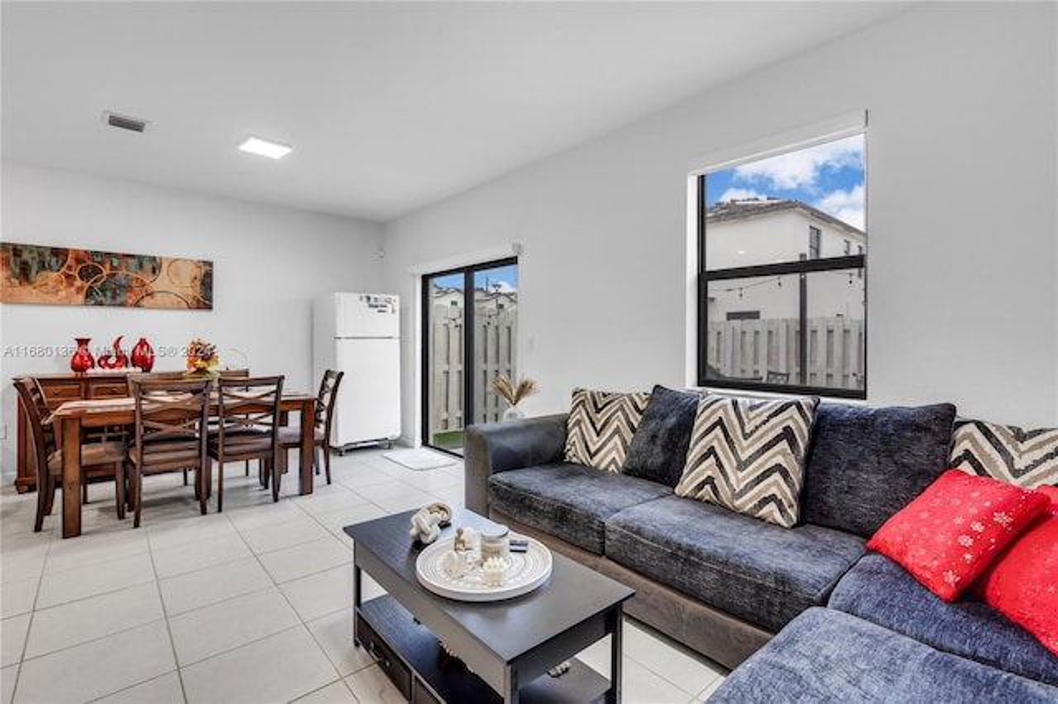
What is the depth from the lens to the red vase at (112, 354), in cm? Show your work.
Opposite edges: (117, 336), (117, 369)
Physical size across the line of sight ≈ 27.9 cm
Apparent size = 369 - 336 = 33 px
Focal length ≈ 520 px
Distance from the camera = focal length * physical size / apparent size = 520 * 27.9 / 33 = 439.6 cm
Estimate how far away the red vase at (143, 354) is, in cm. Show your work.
Opposite edges: (142, 336), (142, 372)
Physical size across the line of sight ≈ 29.7 cm
Apparent size = 372 - 336 = 36 px
Distance from the camera = focal length * physical size / apparent size = 520 * 29.7 / 36 = 429.0 cm
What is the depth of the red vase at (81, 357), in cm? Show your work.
Opposite edges: (82, 337), (82, 373)
Physical size across the line of sight ≈ 28.9 cm
Apparent size = 373 - 337 = 36 px
Distance from the camera = focal length * physical size / apparent size = 520 * 28.9 / 36 = 417.4 cm
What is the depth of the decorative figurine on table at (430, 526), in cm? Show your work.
Opposite edges: (448, 505), (412, 541)
Physical size across the line of sight ≈ 18.2 cm
Apparent size = sqrt((448 - 412)^2 + (541 - 505)^2) = 51 px
Distance from the camera = focal length * physical size / apparent size = 520 * 18.2 / 51 = 185.6 cm
